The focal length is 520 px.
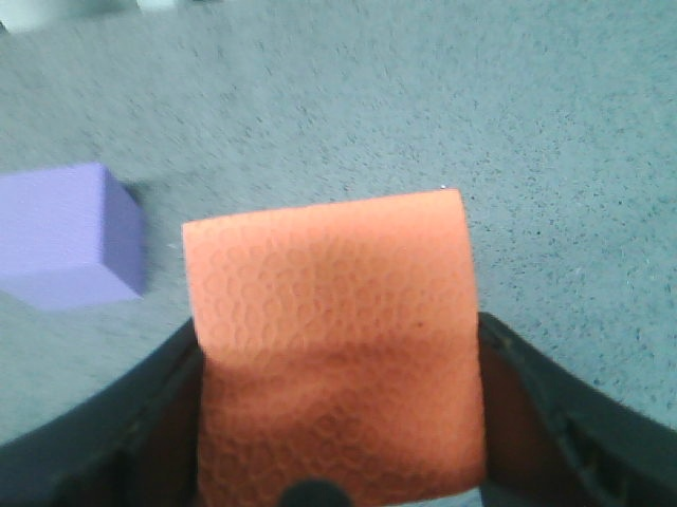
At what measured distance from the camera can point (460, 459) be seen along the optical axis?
0.321ft

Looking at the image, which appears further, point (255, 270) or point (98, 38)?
point (98, 38)

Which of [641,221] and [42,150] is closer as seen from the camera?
[641,221]

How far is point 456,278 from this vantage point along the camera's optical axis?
0.104m

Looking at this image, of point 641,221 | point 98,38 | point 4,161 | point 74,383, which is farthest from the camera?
point 98,38

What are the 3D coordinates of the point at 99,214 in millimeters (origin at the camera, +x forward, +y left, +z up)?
(274, 126, 8)

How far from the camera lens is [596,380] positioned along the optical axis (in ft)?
0.952

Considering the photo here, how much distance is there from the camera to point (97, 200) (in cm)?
27.7

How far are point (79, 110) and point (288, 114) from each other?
152 millimetres

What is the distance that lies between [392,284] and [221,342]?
0.113 feet

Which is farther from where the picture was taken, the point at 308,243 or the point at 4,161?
the point at 4,161

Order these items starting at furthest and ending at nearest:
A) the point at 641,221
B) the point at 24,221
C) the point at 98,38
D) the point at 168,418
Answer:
the point at 98,38 → the point at 641,221 → the point at 24,221 → the point at 168,418

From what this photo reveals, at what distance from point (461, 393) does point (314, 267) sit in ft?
0.122

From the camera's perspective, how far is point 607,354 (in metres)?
0.296

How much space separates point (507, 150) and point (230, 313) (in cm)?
30.0

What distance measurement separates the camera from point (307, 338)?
9.8 cm

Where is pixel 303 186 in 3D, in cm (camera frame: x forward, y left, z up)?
(35.0, 2.5, 2.9)

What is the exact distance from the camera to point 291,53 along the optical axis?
1.307 feet

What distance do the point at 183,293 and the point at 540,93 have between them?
28.2 cm

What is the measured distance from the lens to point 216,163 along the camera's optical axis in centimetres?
35.9

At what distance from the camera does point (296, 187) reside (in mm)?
350

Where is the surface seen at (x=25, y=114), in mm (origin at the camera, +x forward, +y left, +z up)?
(380, 228, 84)
